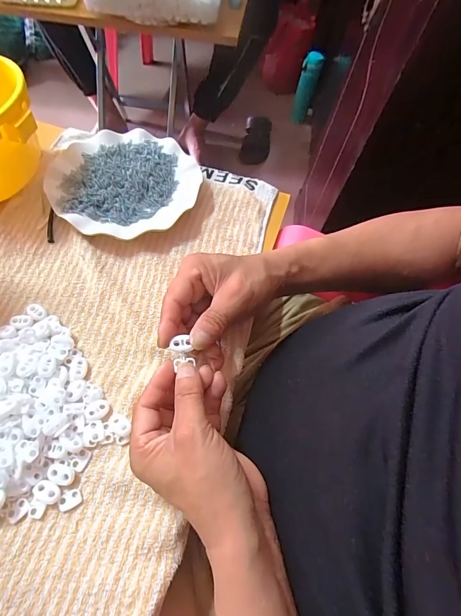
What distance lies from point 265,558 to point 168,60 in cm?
181.2

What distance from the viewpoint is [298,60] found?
1387mm

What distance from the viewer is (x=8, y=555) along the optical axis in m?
0.23

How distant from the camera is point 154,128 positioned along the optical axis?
1381 millimetres

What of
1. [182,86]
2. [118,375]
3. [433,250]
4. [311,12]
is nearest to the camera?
[118,375]

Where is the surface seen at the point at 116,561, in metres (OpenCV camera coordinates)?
(-0.090, 0.196, 0.239)

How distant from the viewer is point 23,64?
1395 mm

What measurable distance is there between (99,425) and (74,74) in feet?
3.89

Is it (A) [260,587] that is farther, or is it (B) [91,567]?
(B) [91,567]

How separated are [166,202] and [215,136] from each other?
1052 mm

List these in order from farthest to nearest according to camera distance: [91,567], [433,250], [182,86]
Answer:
[182,86] > [433,250] > [91,567]

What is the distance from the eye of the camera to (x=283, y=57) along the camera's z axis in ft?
4.51

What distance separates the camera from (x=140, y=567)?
0.24 m

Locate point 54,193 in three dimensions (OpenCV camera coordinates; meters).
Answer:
(-0.217, -0.137, 0.390)

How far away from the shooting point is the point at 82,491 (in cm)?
25.8

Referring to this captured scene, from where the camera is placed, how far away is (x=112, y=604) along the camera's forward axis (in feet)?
0.74

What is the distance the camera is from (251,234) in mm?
430

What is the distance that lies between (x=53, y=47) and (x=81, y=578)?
4.166 feet

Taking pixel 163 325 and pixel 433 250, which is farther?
pixel 433 250

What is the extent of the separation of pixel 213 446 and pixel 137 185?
13.25 inches

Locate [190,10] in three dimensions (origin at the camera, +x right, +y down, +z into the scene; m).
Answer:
(-0.086, -0.554, 0.659)

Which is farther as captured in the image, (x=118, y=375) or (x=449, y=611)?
(x=118, y=375)

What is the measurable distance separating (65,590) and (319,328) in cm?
28.8
